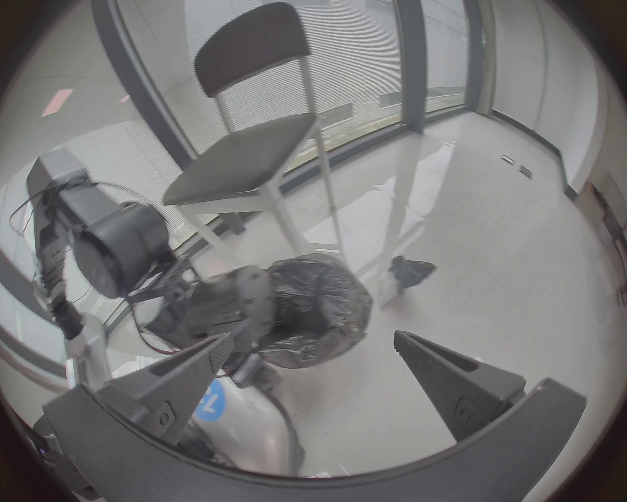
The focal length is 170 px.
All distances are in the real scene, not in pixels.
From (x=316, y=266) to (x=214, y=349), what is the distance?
0.28 metres

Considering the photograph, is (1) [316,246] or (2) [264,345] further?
(1) [316,246]

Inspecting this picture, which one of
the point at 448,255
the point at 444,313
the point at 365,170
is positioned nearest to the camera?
the point at 444,313

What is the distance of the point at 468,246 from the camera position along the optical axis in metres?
0.52

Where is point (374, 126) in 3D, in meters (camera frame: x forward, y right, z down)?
(1.004, 0.442, -0.892)

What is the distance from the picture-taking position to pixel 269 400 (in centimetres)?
26.0

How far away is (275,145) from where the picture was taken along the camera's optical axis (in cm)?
30.4

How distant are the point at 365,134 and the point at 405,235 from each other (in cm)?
85.5

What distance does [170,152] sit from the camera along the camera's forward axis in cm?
43.5

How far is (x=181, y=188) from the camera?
0.32 m

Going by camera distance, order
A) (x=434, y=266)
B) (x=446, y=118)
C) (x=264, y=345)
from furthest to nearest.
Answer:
1. (x=446, y=118)
2. (x=434, y=266)
3. (x=264, y=345)

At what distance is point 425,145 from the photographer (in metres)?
0.93

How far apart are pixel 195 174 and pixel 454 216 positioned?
946mm

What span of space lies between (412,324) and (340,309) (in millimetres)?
335

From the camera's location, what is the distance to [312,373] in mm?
445

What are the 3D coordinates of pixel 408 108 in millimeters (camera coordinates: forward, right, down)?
(940, 722, -1080)

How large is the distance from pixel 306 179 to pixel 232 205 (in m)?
0.69

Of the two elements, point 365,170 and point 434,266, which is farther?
point 365,170

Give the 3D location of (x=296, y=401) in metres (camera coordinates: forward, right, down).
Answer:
(0.406, -0.051, 0.456)

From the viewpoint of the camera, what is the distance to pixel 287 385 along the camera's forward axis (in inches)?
17.24

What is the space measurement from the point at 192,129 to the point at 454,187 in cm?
127.1

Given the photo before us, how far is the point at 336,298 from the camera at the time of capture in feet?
0.99
